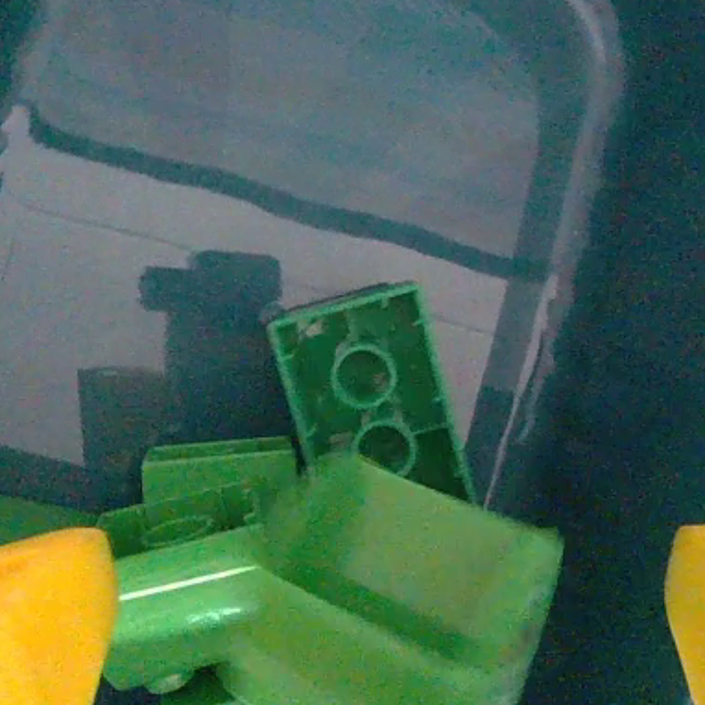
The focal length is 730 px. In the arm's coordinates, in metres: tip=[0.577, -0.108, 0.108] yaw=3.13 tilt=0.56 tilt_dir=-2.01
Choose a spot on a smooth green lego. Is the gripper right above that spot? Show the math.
Smooth green lego: pixel (355, 355)
Where the gripper would land: (347, 513)
Offset right in the picture ≈ 0.007 m
Offset up in the picture ≈ 0.025 m
Picture right, in the arm's axes = (cos(yaw), sin(yaw)) = (cos(3.13), sin(3.13)) = (-1.000, 0.012)
Picture up, in the arm's axes = (-sin(yaw), cos(yaw)) = (-0.012, -1.000)
Move = offset right · picture right + offset up · picture up = 0.007 · (-1.000, 0.012) + 0.025 · (-0.012, -1.000) = (-0.007, -0.025) m
New position = tip + move = (0.577, -0.108) + (-0.007, -0.025) = (0.570, -0.133) m
Distance to move = √((-0.007)² + (-0.025)²) = 0.026 m
Lined up (within 0.02 m)? 0.026 ≥ 0.02, so no
